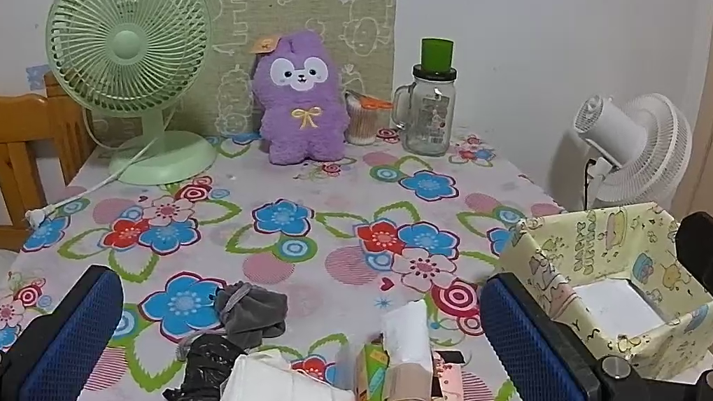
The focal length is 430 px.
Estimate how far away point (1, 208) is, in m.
0.752
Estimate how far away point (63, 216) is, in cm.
50.2
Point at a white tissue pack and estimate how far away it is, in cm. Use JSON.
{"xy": [409, 332], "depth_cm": 27.5}
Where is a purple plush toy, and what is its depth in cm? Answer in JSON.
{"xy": [299, 97], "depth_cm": 65.3}
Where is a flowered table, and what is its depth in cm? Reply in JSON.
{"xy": [295, 209], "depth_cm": 53.8}
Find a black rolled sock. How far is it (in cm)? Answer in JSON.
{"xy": [192, 399], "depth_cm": 24.9}
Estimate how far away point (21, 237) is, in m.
0.759
